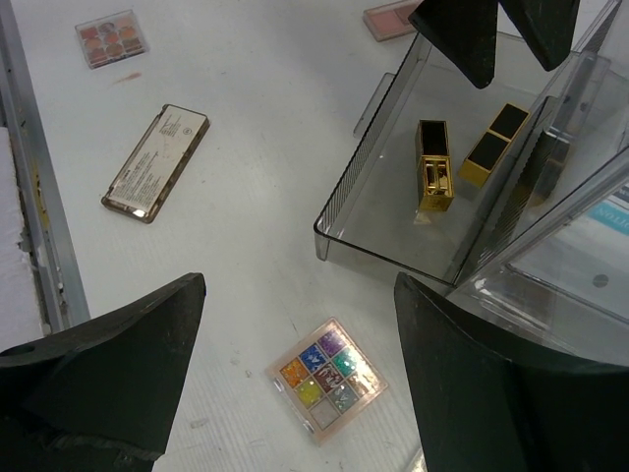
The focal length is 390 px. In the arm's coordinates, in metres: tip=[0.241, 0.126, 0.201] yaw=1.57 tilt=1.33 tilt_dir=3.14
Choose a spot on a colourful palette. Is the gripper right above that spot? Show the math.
Colourful palette: pixel (326, 378)
Spot straight below the gripper: (299, 357)
Offset right in the picture ~ 0.022 m
Offset up in the picture ~ -0.016 m
Picture right, in the arm's axes = (cos(yaw), sin(yaw)) = (cos(1.57), sin(1.57)) = (0.001, 1.000)
Picture up, in the arm's axes = (-sin(yaw), cos(yaw)) = (-1.000, 0.001)
Move = offset right * picture right + offset up * picture up = 0.022 * (0.001, 1.000) + (-0.016) * (-1.000, 0.001) = (0.016, 0.022) m
Goal = tip + move = (0.241, 0.126) + (0.016, 0.022) = (0.257, 0.148) m
Distance to move = sqrt(0.016**2 + 0.022**2) = 0.027 m
Lined up (within 0.02 m)? 0.027 >= 0.02, so no
